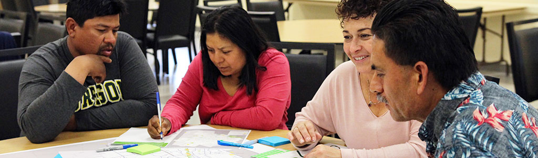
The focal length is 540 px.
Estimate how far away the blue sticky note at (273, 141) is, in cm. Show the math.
Edge pixels: (257, 141), (290, 141)
True size across the view ≈ 10.8 cm
Size in the image = 290 - 257 = 33 px
Depth = focal length × true size / size in the image = 540 × 10.8 / 33 = 176.7 cm
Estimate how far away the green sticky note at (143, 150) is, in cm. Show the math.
Edge pixels: (126, 151), (160, 147)
True size across the view ≈ 10.4 cm
Size in the image = √((160 - 126)² + (151 - 147)²) = 34 px
Depth = focal length × true size / size in the image = 540 × 10.4 / 34 = 165.2 cm
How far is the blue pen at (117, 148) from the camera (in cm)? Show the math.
Edge pixels: (95, 150), (138, 145)
True size across the view ≈ 13.5 cm
Size in the image = √((138 - 95)² + (150 - 145)²) = 43 px
Depth = focal length × true size / size in the image = 540 × 13.5 / 43 = 169.5 cm
